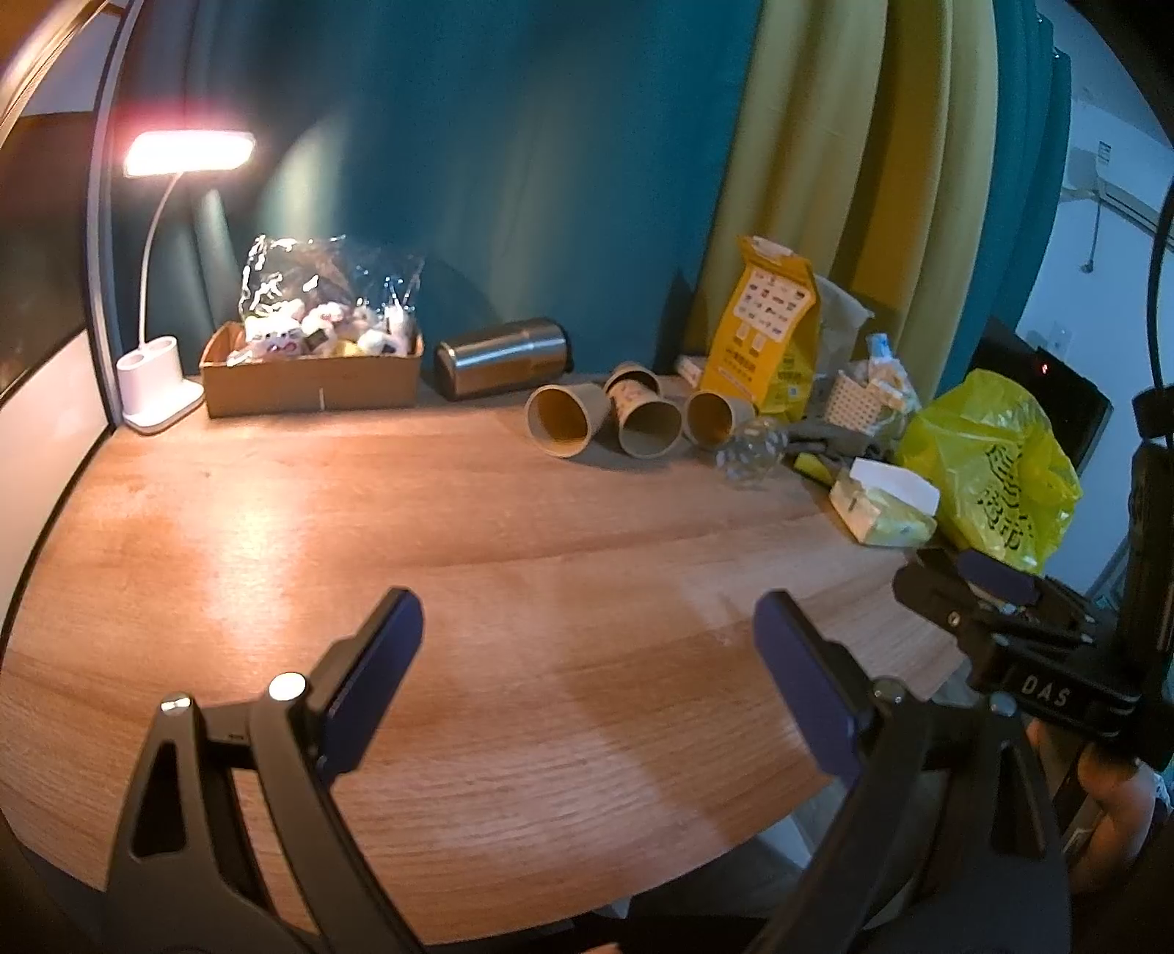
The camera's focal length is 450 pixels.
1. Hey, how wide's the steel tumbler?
8.1 centimetres
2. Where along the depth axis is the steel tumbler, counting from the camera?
51.1 centimetres
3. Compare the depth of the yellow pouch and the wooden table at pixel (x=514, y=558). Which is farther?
the yellow pouch
